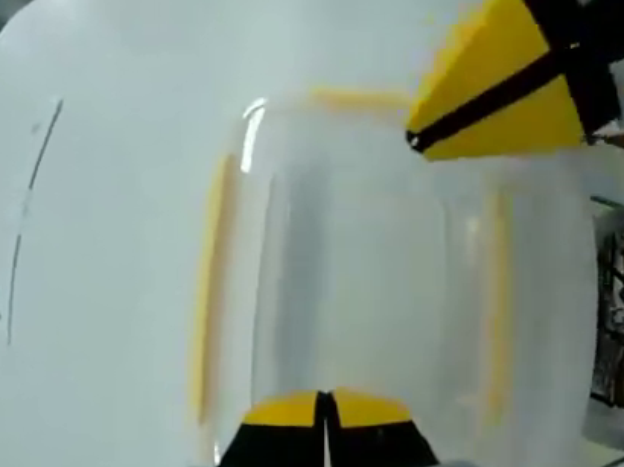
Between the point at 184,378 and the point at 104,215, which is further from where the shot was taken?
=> It's the point at 104,215.
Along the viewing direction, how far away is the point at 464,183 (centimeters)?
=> Estimated at 21.2 centimeters.
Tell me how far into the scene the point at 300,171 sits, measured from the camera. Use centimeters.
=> 22.4 centimeters or so.
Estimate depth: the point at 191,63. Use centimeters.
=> Roughly 26.2 centimeters from the viewpoint.
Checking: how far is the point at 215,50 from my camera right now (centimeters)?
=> 26.3 centimeters, roughly.
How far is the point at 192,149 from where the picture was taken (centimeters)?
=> It's about 23.7 centimeters away.
